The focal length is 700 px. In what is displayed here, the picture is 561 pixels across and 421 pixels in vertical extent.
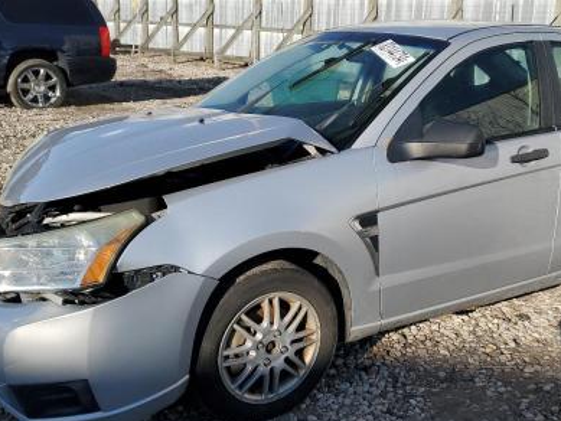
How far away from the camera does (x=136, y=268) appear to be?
2594 mm

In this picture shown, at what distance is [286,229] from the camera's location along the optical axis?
2786mm

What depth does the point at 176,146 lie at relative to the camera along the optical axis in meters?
3.00

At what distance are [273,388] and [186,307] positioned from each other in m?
0.62

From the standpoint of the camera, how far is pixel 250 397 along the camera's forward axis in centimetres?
295

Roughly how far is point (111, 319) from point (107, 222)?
0.38m

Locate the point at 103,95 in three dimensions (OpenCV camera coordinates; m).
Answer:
(-3.29, -2.14, 13.50)

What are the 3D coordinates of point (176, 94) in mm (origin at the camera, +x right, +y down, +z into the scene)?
(-1984, -2235, 13825)

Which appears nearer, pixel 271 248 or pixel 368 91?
pixel 271 248

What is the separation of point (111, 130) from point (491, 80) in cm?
187

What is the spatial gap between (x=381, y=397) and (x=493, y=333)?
931 millimetres

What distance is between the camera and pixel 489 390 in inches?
127

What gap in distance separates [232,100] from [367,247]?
134cm

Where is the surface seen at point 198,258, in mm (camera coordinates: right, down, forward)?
(-303, 181, 2643)

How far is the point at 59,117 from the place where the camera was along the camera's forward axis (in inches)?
422

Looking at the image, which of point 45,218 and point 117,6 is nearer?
point 45,218

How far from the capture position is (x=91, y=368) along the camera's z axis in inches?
101

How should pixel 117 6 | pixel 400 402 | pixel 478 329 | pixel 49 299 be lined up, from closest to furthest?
pixel 49 299 < pixel 400 402 < pixel 478 329 < pixel 117 6

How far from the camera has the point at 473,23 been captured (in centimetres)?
375

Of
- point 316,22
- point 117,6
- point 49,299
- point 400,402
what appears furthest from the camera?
point 117,6

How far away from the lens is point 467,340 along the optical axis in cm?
368

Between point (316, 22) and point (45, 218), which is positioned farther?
point (316, 22)

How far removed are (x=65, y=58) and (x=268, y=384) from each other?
374 inches
